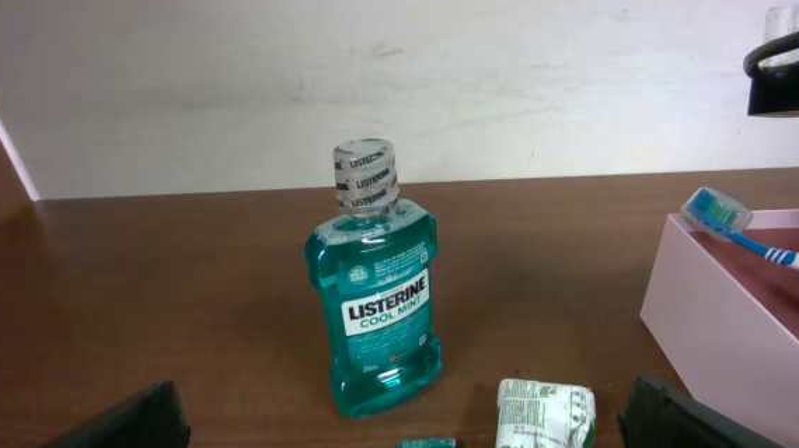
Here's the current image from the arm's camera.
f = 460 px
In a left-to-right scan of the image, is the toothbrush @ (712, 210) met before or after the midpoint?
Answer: after
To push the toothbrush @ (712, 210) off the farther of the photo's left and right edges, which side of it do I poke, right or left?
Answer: right
